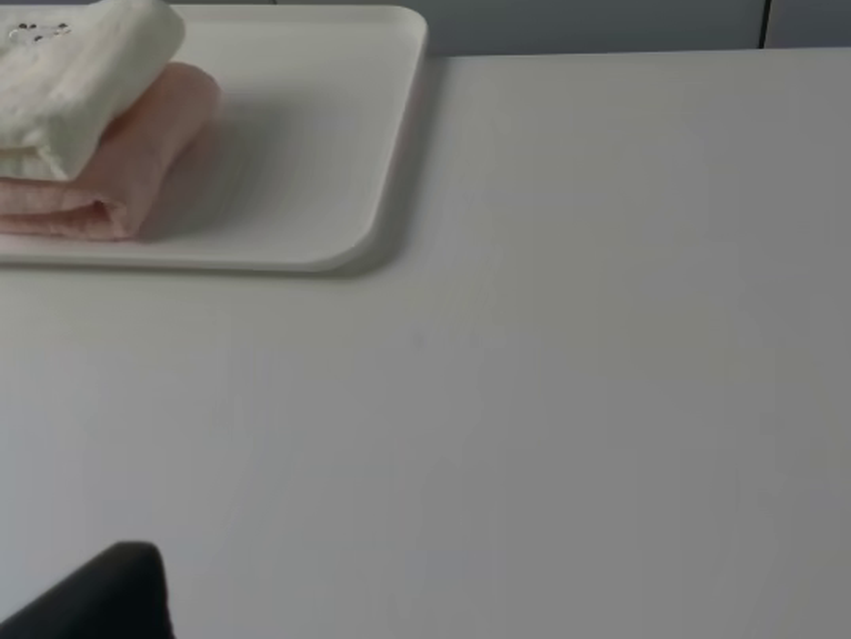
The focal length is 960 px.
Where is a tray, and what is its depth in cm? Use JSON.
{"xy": [279, 192], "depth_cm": 54.5}
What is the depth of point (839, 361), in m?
0.458
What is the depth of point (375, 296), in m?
0.491
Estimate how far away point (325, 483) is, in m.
0.422
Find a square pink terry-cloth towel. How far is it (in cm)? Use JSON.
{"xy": [103, 204], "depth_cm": 51.7}
